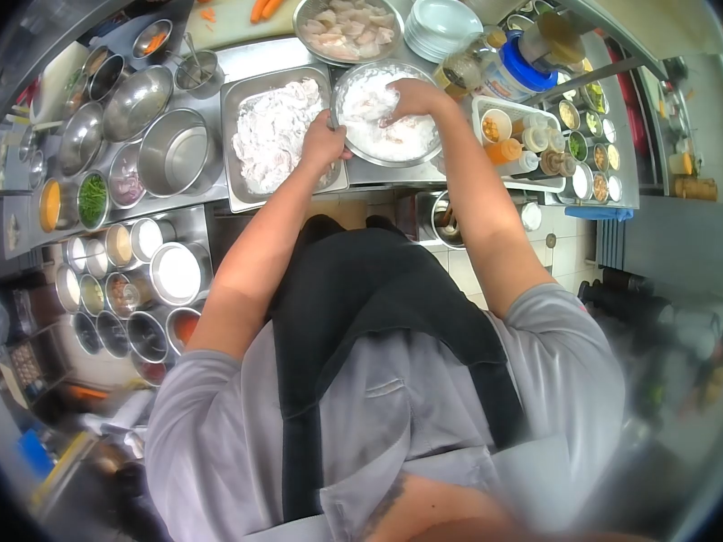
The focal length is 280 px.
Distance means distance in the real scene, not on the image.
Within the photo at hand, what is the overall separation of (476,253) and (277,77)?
1.978 feet

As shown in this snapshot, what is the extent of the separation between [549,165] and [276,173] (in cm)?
64.0

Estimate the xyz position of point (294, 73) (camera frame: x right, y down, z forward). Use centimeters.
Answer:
(-17.0, -48.0, 54.0)

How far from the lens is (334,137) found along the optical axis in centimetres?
44.8

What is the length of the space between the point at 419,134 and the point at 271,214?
0.404 m

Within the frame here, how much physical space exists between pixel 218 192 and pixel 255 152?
0.141m

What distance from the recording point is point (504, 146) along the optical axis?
511 millimetres

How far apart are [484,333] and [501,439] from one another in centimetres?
10.1

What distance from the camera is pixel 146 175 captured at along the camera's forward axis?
0.464 meters

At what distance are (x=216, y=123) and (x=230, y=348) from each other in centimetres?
55.3

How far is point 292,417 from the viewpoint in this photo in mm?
180

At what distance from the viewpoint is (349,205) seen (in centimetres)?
140.3

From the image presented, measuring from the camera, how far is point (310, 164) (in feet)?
1.409

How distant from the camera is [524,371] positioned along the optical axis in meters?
0.188

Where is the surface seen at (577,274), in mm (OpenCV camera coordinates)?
(1720, 49, 1722)

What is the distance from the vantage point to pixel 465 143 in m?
0.374

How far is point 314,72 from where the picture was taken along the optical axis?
21.40 inches

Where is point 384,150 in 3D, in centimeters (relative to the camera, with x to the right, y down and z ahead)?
(5.0, -26.9, 58.1)
